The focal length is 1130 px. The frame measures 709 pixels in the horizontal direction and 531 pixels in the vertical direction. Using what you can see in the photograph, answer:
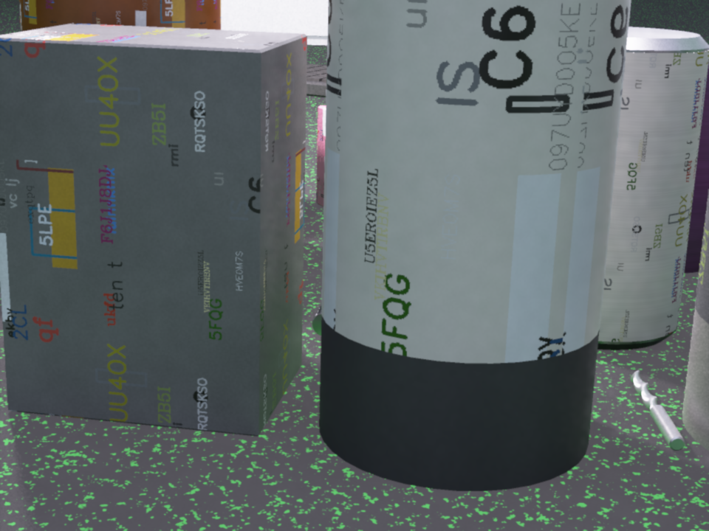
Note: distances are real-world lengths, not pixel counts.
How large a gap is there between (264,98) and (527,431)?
0.125 meters

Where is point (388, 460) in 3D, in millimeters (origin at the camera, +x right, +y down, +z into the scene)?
(10, 58, 333)

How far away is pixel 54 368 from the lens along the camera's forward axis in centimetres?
36.6

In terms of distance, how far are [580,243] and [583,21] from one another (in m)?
0.062

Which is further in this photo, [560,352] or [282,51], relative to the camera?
[282,51]

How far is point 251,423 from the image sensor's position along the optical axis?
1.180ft

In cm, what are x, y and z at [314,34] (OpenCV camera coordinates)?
(-5.9, -33.8, 165.1)

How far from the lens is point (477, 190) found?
0.304 meters

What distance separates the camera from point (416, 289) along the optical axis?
31.6 cm

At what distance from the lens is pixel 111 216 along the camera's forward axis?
1.143 feet

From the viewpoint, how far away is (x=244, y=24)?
1644 mm

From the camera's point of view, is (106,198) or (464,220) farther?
(106,198)

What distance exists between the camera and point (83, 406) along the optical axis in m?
0.368

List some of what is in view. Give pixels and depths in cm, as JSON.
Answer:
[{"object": "box", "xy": [152, 223], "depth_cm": 34.7}]

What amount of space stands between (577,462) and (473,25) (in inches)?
5.53

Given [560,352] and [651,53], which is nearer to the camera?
[560,352]

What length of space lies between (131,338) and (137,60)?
8.8 centimetres

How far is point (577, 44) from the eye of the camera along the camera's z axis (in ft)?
0.985
